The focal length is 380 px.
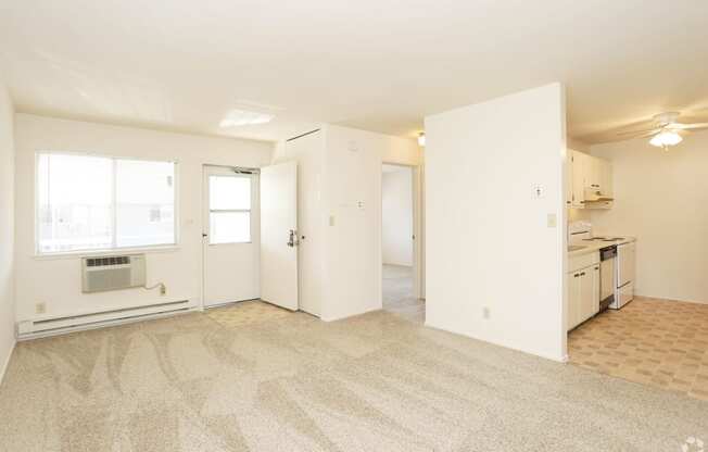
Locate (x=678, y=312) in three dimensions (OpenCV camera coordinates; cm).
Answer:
(409, 109, 477)

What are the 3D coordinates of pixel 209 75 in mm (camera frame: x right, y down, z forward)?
(-1134, -1176, 2957)

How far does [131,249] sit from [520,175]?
14.6 ft

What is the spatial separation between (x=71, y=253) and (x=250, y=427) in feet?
11.0

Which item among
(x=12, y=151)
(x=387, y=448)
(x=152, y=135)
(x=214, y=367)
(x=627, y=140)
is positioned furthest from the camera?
(x=627, y=140)

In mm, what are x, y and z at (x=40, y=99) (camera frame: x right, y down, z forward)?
(-2908, -1174, 3510)

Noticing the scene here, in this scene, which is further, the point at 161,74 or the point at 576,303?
the point at 576,303

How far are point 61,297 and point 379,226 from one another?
3761 mm

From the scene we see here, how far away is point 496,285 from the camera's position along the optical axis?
3639 mm

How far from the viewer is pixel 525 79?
3.11m

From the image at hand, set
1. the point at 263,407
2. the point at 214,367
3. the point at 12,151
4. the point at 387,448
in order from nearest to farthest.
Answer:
the point at 387,448 → the point at 263,407 → the point at 214,367 → the point at 12,151

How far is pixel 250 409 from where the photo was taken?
97.3 inches

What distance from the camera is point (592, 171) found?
16.9 feet

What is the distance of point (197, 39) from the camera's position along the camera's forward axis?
2365mm

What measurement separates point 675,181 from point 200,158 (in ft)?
21.8

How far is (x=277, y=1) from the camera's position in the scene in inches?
77.4

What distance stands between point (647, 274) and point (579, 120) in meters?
2.88

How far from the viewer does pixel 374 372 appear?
3.04 meters

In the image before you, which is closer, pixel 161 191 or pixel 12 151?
pixel 12 151

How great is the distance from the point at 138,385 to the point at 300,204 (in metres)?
2.76

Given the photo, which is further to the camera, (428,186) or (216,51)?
(428,186)

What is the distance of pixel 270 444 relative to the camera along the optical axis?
6.83ft

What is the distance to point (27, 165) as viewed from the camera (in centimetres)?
398
